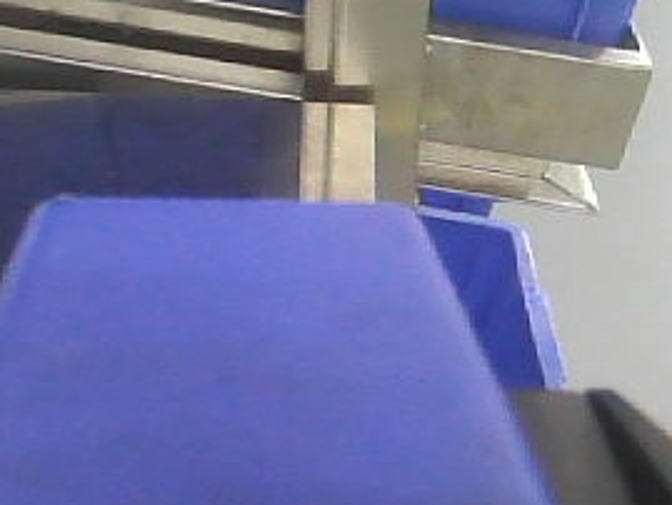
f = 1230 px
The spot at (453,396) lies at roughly 8.7 cm from the camera.
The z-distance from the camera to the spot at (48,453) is 8.0 cm.
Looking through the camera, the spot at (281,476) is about 7.9 cm away.
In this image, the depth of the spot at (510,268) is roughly 112.6 cm.
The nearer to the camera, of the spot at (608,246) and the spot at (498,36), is the spot at (498,36).
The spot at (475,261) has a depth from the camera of 116.9 cm.
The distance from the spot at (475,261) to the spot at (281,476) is 109.9 cm.
